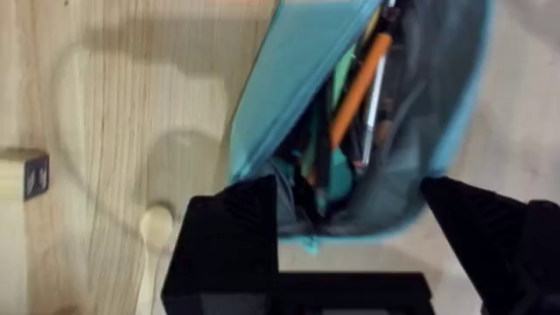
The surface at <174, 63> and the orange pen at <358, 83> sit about 135 millimeters from each other.
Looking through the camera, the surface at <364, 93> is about 235 millimeters away.
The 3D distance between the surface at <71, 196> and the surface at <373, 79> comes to 247 millimeters.
